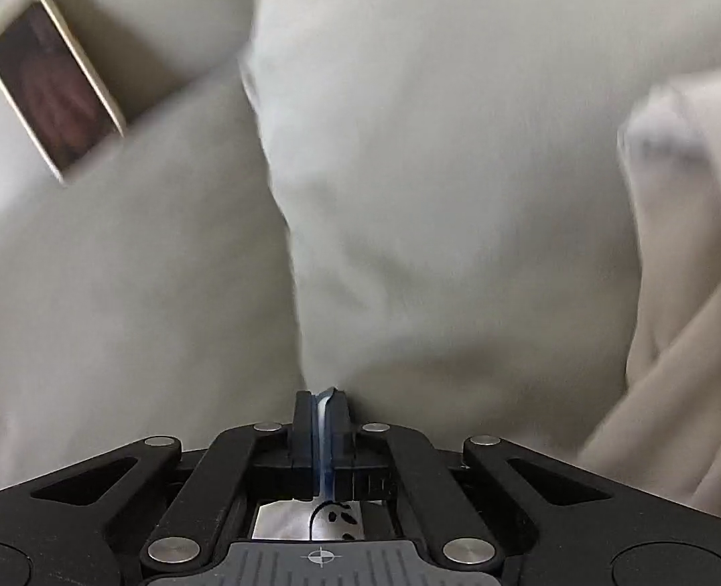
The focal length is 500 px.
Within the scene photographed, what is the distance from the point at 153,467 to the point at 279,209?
0.852 feet

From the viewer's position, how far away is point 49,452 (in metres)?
0.28

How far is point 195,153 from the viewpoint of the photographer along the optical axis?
0.37 meters

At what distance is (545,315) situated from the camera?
15.8 cm

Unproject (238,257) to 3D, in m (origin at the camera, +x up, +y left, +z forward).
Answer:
(0.022, 0.076, 0.304)

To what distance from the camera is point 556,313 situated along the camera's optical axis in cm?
15.5

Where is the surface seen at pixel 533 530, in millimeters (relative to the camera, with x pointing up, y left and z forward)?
(-34, -25, 63)

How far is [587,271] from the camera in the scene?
0.15m

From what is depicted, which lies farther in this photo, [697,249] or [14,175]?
[14,175]

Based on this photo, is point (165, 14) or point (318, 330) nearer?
point (318, 330)

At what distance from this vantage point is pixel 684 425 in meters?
0.10

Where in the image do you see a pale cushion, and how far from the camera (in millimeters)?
(437, 137), 209 millimeters

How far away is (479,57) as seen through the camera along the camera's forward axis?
0.20 meters

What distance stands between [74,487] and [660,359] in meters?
0.14

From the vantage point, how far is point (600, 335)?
144 mm

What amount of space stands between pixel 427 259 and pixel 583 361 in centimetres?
7.7

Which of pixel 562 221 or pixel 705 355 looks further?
pixel 562 221

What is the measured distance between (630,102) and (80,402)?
13.46 inches
